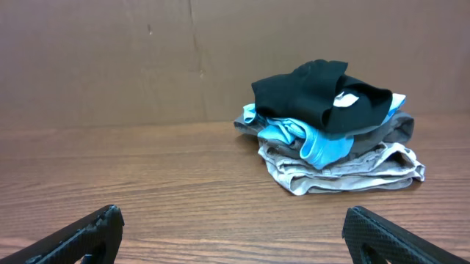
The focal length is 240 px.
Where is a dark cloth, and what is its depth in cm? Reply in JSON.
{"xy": [296, 94], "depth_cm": 37.9}
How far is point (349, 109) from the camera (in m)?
0.34
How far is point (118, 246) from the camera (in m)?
0.09
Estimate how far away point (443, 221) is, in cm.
30.0
